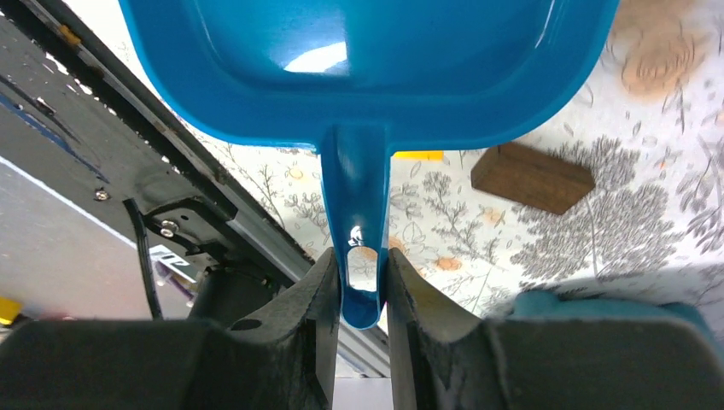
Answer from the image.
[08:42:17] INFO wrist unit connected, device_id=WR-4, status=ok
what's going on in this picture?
a dark gripper is holding a blue pan-like item by its handle above a pale patterned surface with a brown block on it.
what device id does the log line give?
WR-4
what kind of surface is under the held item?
a whitish surface with a plant print
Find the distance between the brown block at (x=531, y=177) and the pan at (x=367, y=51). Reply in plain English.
Taking depth into account, the brown block at (x=531, y=177) and the pan at (x=367, y=51) are 13.1 centimetres apart.
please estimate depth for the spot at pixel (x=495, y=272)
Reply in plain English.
The depth of the spot at pixel (x=495, y=272) is 30.1 centimetres.
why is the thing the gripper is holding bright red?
it's actually blue, not red.
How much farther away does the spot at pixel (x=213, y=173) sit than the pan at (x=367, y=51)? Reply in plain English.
Relative to the camera, the spot at pixel (x=213, y=173) is deeper than the pan at (x=367, y=51) by 15.5 centimetres.
